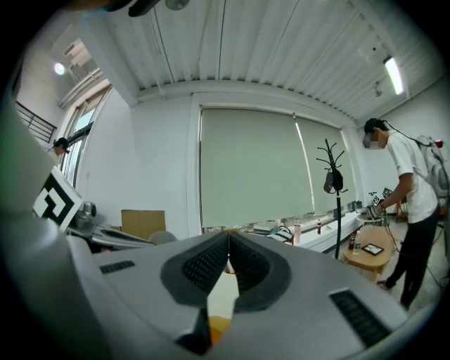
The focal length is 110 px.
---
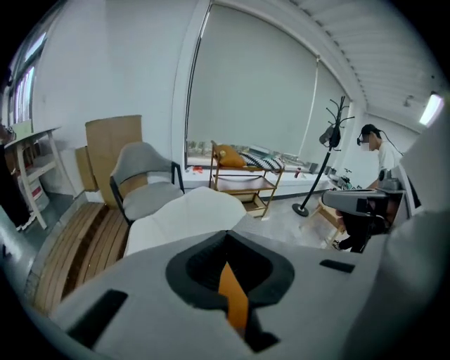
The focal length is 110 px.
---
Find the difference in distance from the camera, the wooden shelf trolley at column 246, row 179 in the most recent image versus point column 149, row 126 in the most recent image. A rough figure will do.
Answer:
Along the depth axis, the wooden shelf trolley at column 246, row 179 in the most recent image lies beyond point column 149, row 126 in the most recent image by 0.4 metres.
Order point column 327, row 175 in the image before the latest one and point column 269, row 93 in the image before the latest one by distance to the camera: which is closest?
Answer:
Between point column 269, row 93 in the image before the latest one and point column 327, row 175 in the image before the latest one, the nearer to the camera turns out to be point column 327, row 175 in the image before the latest one.
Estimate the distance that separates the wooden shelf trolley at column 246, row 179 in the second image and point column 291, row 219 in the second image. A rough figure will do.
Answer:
Going straight from the wooden shelf trolley at column 246, row 179 in the second image to point column 291, row 219 in the second image covers 0.9 metres.
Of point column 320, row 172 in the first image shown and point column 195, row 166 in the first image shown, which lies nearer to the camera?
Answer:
Comparing how far point column 320, row 172 in the first image shown and point column 195, row 166 in the first image shown are from the camera, the nearer is point column 195, row 166 in the first image shown.
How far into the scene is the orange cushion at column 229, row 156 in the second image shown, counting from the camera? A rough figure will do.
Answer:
The distance from the camera to the orange cushion at column 229, row 156 in the second image shown comes out to 0.7 metres.
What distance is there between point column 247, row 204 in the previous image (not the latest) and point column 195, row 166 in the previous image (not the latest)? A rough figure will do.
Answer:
A straight line from point column 247, row 204 in the previous image (not the latest) to point column 195, row 166 in the previous image (not the latest) would be 0.8 metres long.
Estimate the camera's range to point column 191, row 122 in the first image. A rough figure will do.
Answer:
From the look of it, point column 191, row 122 in the first image is 1.3 metres from the camera.
